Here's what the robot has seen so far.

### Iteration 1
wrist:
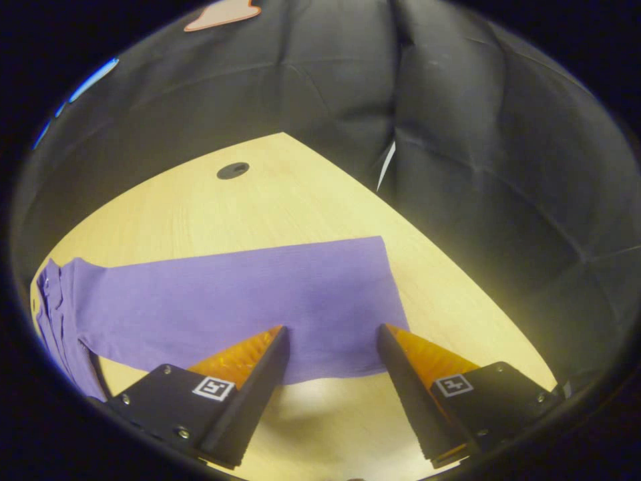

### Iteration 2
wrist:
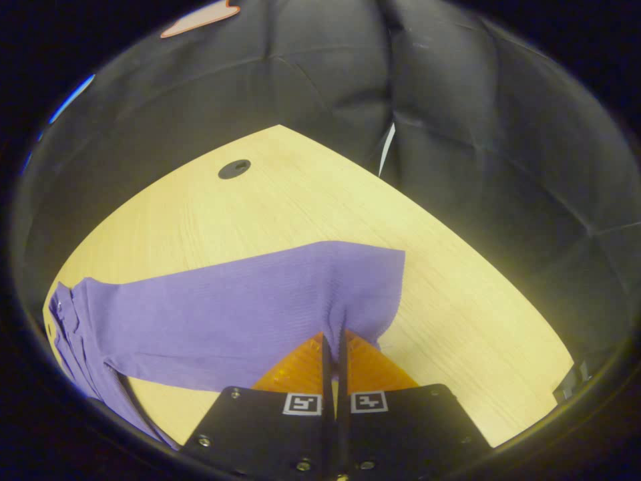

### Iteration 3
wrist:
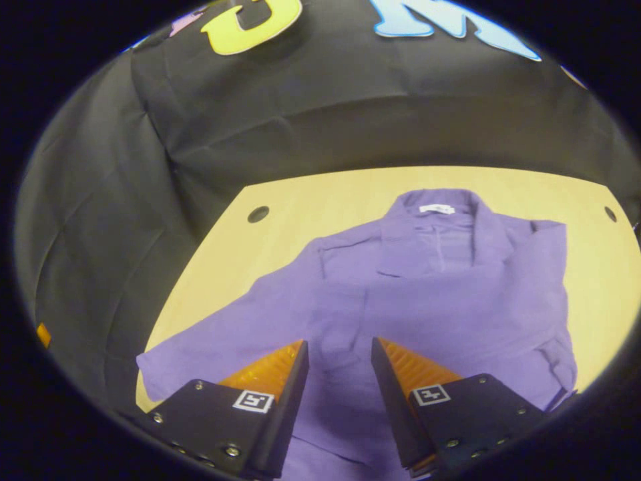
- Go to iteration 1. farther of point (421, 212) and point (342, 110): point (421, 212)
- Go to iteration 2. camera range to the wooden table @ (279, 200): 213 mm
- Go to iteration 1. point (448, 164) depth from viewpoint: 380 mm
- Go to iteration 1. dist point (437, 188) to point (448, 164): 71 mm
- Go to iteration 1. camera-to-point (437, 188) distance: 429 mm
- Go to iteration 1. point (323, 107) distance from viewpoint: 398 mm
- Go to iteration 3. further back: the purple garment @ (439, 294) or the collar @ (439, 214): the collar
